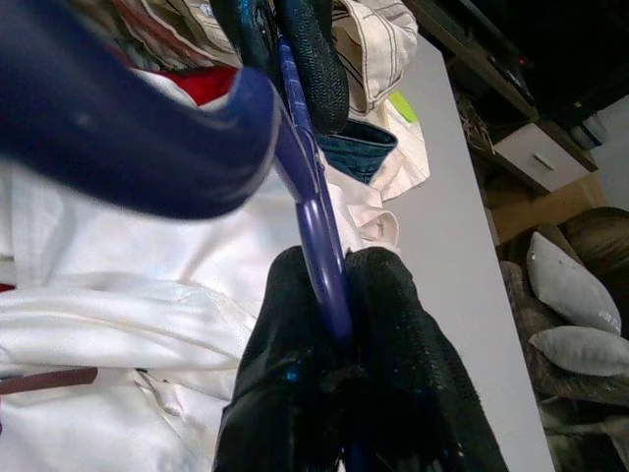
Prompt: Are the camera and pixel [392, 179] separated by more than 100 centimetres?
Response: No

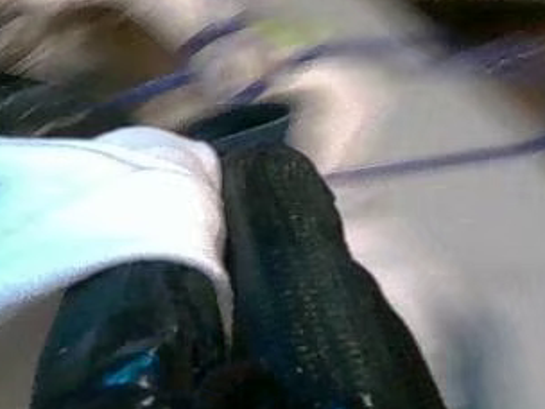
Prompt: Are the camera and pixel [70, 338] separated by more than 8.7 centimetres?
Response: No

